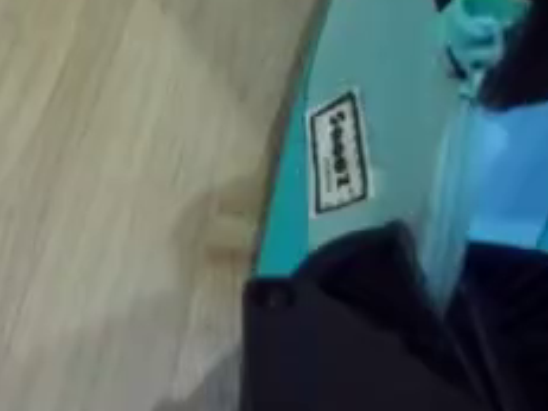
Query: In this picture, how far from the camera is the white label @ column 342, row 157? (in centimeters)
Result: 21.0 centimeters or so.
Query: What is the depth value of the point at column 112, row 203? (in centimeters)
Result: Roughly 25.8 centimeters from the viewpoint.
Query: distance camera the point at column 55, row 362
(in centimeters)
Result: That's 23.4 centimeters.
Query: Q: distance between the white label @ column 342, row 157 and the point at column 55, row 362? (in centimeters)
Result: approx 9.6 centimeters
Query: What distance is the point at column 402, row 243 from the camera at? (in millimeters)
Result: Depth: 180 millimeters.
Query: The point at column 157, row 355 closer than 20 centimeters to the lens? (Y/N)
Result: N.
